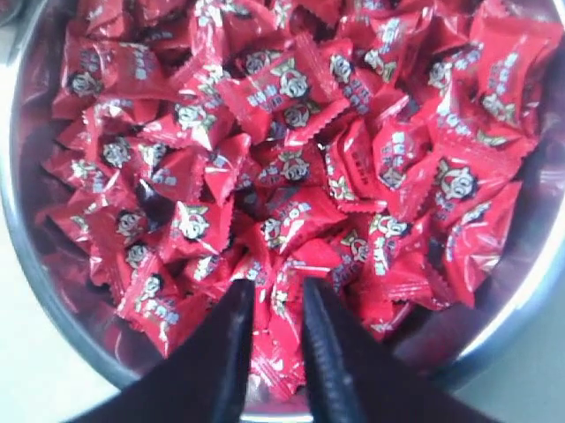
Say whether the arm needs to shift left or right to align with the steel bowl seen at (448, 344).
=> I'd say right.
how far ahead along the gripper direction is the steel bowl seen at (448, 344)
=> Around 0.014 m forward.
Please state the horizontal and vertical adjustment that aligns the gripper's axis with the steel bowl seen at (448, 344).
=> The gripper should go 0.055 m right and 0.024 m down.
